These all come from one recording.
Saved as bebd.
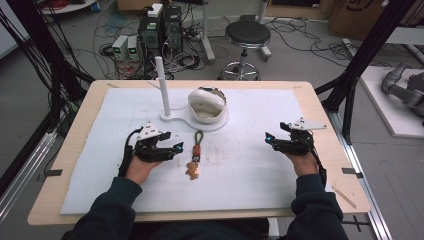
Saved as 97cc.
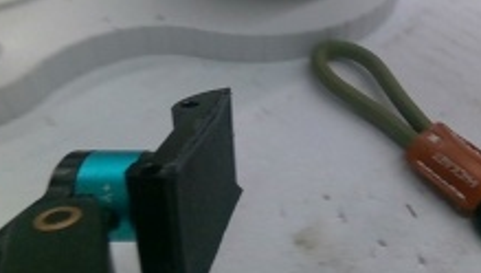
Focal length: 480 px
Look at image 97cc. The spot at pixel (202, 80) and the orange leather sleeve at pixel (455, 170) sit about 11.0 centimeters from each other.
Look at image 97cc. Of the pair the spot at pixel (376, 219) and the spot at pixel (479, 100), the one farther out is the spot at pixel (479, 100).
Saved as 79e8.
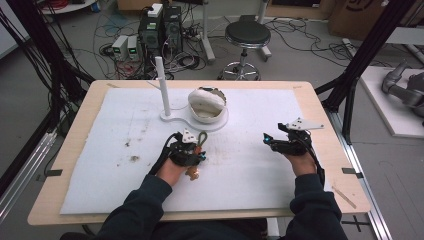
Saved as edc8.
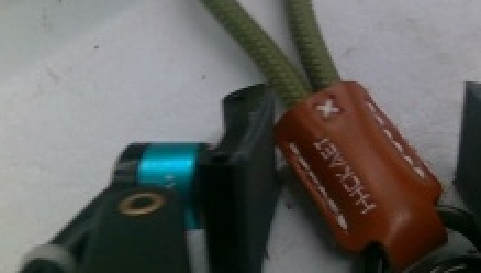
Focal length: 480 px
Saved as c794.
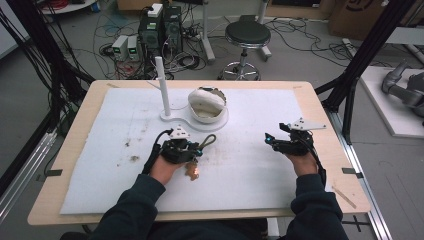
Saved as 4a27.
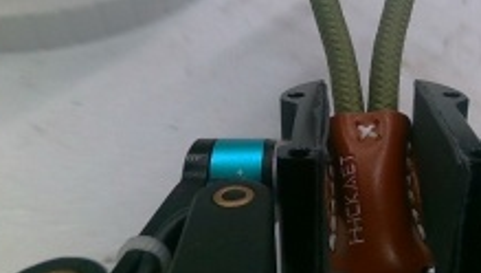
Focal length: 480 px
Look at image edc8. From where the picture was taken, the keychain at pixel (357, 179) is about 9.2 centimeters away.
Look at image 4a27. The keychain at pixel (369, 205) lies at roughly 8.9 centimeters from the camera.
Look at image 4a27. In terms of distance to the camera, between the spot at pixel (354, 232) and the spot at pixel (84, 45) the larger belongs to the spot at pixel (84, 45).
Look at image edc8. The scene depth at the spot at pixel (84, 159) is 11.9 centimeters.
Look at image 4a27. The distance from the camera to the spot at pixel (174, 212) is 8.0 centimeters.
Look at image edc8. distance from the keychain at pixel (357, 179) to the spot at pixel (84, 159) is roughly 6.4 centimeters
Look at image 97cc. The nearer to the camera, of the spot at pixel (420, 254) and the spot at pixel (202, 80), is the spot at pixel (420, 254).
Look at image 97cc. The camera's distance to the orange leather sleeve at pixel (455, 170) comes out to 16.1 centimeters.
